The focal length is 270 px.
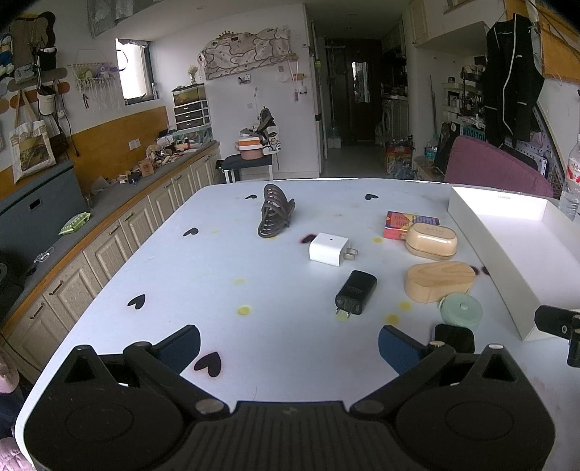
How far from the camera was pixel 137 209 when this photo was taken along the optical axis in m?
1.486

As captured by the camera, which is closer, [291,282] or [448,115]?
[291,282]

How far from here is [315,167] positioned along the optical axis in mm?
2651

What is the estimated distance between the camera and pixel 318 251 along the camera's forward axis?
12.98 inches

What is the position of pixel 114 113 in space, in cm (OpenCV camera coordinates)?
(-148.1, -127.9, 167.1)

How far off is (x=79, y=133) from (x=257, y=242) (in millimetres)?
2001

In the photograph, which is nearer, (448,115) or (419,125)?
(448,115)

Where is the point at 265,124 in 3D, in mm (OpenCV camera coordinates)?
(-179, -1033, 1811)

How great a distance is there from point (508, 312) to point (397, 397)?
278 mm

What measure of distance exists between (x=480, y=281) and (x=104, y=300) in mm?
502

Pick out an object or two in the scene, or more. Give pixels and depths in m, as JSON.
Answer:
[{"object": "tabletop", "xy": [203, 282], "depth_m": 0.330}]

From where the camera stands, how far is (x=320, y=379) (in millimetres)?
211

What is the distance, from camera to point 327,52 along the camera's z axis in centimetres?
312.4

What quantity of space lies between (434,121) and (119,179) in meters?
2.785

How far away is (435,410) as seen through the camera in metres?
0.053

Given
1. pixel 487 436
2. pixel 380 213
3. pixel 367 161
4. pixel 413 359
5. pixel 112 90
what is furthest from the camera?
pixel 367 161

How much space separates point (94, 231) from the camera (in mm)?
1129

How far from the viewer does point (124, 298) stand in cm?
31.5
